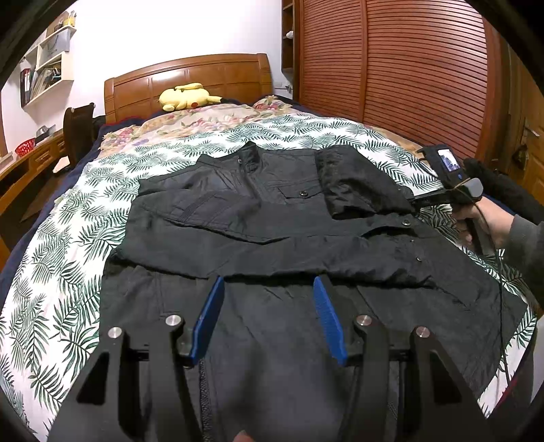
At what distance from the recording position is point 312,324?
0.181m

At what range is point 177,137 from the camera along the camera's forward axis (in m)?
0.843

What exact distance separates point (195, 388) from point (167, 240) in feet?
0.670

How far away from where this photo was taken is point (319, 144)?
2.094ft

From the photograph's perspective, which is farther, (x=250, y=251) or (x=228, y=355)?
(x=250, y=251)

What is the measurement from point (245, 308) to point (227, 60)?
6.266 feet

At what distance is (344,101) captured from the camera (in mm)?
1019

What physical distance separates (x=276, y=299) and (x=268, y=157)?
15.56 inches

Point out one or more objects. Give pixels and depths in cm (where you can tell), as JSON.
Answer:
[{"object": "headboard", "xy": [187, 82], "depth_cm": 128.7}, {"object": "black jacket", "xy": [272, 218], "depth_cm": 33.7}, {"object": "wardrobe", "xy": [425, 68]}, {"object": "white wall", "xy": [163, 37]}]

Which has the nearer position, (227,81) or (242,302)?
(242,302)

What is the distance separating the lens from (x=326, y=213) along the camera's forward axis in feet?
1.140

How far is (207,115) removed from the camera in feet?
3.823

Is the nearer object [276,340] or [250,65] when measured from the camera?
[276,340]

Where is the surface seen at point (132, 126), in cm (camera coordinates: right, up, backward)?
(-95.4, 69.3, -109.7)

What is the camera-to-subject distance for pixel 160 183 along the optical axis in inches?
15.48

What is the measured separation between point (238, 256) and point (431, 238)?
12.36 inches

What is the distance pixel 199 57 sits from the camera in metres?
1.238

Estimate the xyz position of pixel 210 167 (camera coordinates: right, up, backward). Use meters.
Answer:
(-0.146, 0.145, -0.487)
